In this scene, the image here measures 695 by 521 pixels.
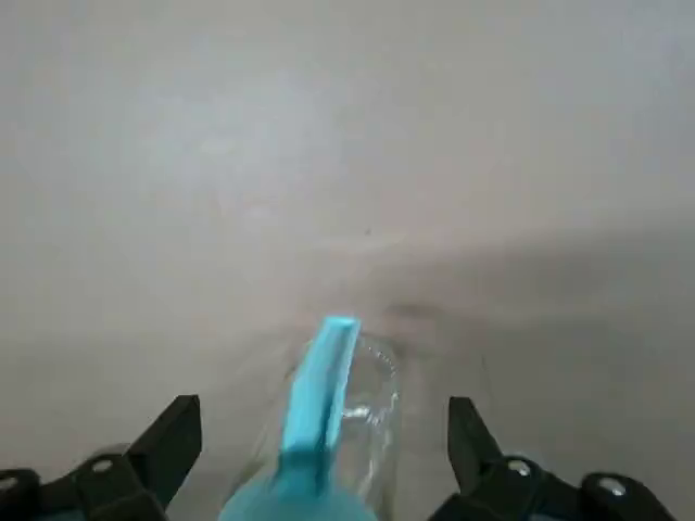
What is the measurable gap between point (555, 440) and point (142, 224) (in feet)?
1.07

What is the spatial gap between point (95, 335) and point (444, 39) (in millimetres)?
320

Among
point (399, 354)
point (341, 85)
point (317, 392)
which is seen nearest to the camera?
point (317, 392)

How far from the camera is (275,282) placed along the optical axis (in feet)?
0.96

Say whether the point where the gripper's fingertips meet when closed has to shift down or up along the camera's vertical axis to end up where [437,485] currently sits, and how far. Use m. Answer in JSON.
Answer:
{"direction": "down", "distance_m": 0.110}

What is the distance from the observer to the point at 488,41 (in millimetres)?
256

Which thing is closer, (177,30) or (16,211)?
(177,30)

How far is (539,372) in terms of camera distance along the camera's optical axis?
28.6 centimetres

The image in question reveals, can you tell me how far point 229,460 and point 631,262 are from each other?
316mm

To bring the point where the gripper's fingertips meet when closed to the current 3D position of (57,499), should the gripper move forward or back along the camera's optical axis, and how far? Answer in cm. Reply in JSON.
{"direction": "back", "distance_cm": 6.3}

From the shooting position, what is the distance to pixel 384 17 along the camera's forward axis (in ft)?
0.85

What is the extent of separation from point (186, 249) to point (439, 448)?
0.23m

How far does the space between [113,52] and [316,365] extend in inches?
10.04

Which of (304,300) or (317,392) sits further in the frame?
(304,300)

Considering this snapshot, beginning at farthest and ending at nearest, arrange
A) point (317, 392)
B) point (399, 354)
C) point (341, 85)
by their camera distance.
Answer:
1. point (399, 354)
2. point (341, 85)
3. point (317, 392)

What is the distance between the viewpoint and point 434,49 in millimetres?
259

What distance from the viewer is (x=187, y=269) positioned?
0.978 feet

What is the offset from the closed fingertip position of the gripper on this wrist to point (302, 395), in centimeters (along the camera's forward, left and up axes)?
(0.2, 0.9, 0.2)

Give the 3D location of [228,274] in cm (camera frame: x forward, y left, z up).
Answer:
(29.6, 8.5, -0.5)

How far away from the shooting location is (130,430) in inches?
12.76

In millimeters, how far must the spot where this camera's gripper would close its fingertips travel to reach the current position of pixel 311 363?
25

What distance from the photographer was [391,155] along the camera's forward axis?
0.27 metres

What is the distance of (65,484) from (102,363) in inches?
10.02

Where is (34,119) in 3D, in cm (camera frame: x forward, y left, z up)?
(29.1, 22.0, 10.2)

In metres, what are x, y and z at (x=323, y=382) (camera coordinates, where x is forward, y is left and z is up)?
(0.164, 0.010, -0.045)

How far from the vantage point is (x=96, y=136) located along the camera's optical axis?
289mm

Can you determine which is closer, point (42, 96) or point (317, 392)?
point (317, 392)
